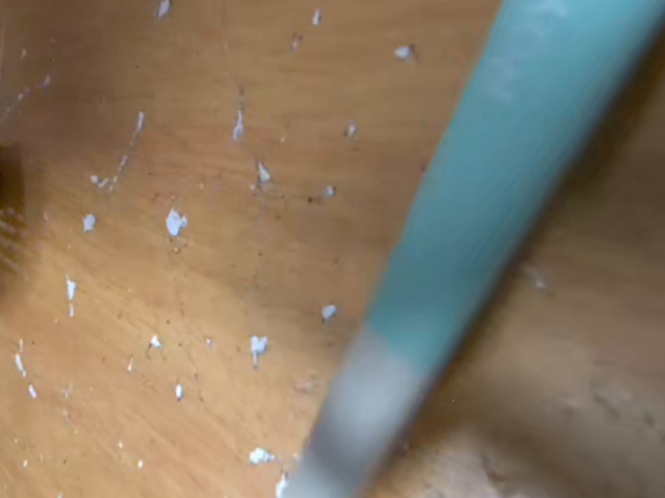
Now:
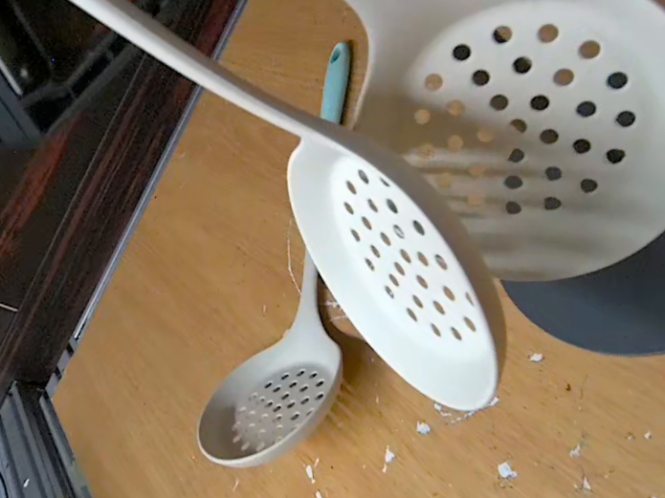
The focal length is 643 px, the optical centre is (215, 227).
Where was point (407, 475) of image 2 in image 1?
[91, 305]
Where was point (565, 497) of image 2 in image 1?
[244, 215]
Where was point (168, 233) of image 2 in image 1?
out of view
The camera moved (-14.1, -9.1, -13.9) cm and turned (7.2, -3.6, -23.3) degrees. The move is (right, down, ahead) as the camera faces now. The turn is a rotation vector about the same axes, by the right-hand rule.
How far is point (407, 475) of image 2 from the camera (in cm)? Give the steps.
Same point in image 1: (91, 305)
Lens distortion: small, but non-square pixels can throw off triangulation
Depth by eye ≈ 34.6 cm
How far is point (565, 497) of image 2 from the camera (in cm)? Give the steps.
Same point in image 1: (244, 215)
Lens distortion: small, but non-square pixels can throw off triangulation
Depth by eye ≈ 28.2 cm
